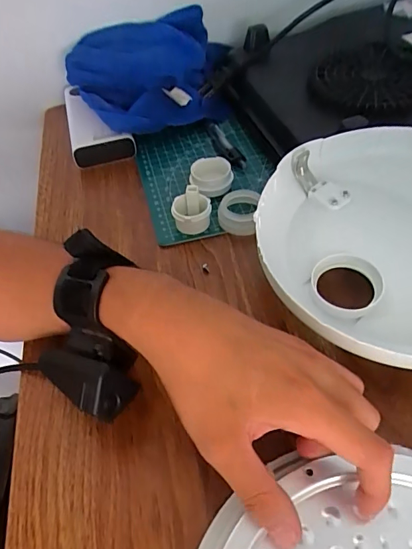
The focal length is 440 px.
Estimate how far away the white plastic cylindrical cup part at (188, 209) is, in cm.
38.7
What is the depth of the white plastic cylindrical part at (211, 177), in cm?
41.8
